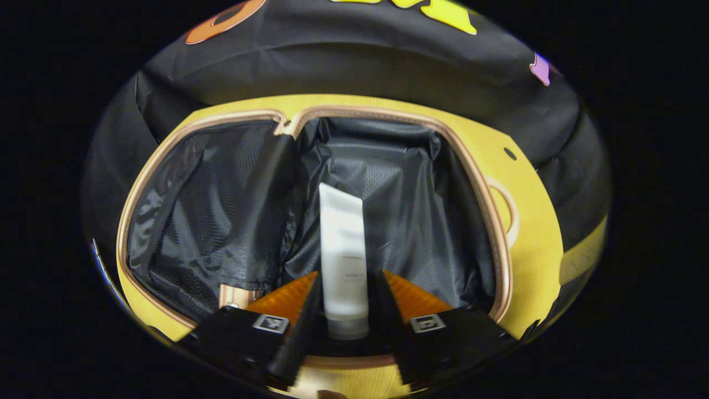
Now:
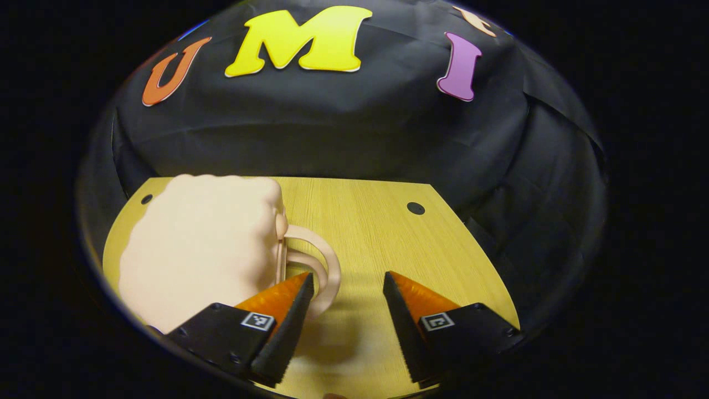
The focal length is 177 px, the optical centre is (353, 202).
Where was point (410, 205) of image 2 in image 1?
[505, 150]
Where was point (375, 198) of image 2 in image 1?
[479, 138]
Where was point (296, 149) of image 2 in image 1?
[418, 77]
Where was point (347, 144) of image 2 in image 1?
[463, 85]
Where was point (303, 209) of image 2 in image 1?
hidden
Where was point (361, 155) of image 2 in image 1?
[470, 98]
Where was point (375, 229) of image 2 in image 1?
[491, 164]
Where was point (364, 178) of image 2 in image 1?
[465, 118]
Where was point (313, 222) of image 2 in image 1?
hidden
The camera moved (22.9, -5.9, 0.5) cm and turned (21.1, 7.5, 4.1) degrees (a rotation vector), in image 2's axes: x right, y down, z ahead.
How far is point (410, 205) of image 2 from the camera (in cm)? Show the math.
Same point in image 1: (505, 150)
Lens distortion: too large to triangulate
Depth ≈ 45.9 cm
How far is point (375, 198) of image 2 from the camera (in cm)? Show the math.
Same point in image 1: (479, 138)
Lens distortion: too large to triangulate
Depth ≈ 45.8 cm
